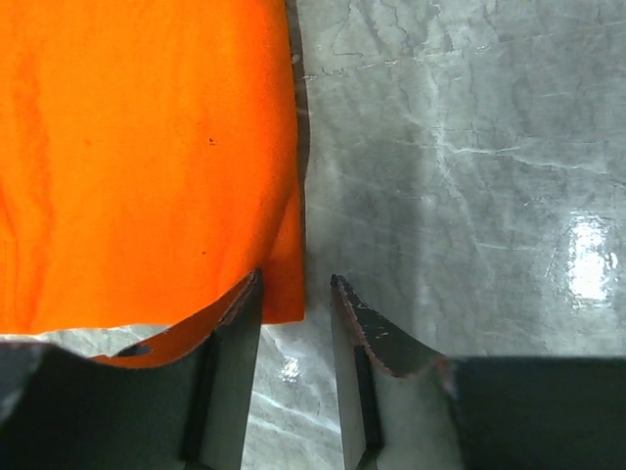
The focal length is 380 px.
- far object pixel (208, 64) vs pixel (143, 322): pixel (143, 322)
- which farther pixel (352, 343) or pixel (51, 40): pixel (51, 40)
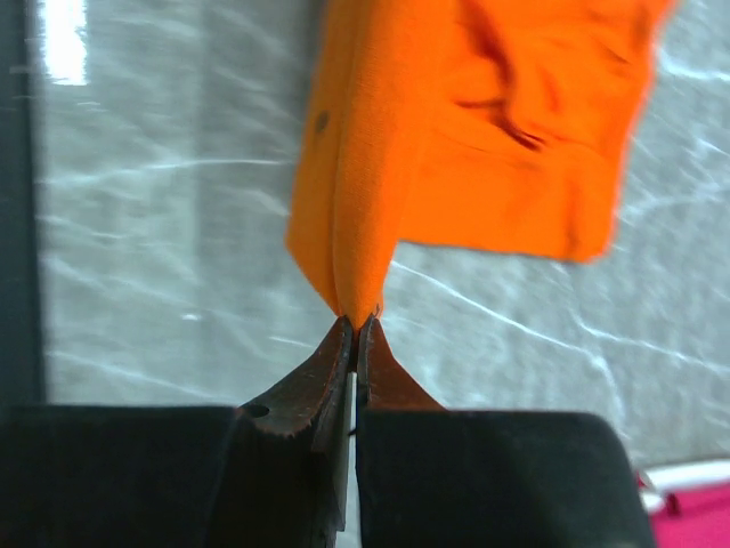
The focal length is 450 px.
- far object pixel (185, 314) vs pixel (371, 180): pixel (185, 314)
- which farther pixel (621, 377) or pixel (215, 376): pixel (621, 377)
